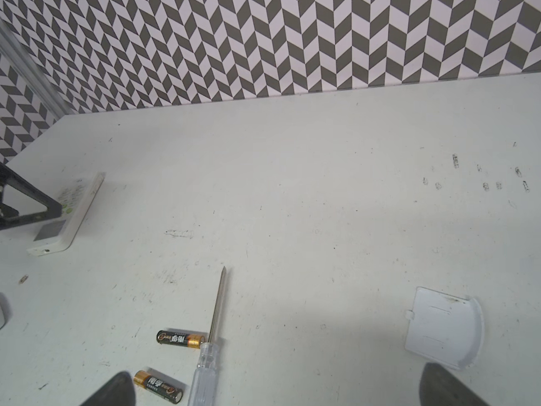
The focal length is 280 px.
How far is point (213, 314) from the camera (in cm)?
24.6
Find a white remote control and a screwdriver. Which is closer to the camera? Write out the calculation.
White remote control: at (54, 236), depth ≈ 35.9 cm
Screwdriver: at (204, 379), depth ≈ 21.3 cm
Comparison: 21.3 < 35.9
Answer: screwdriver
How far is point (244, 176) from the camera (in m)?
0.367
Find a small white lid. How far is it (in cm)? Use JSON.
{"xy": [446, 327], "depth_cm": 19.9}
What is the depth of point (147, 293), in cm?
28.3
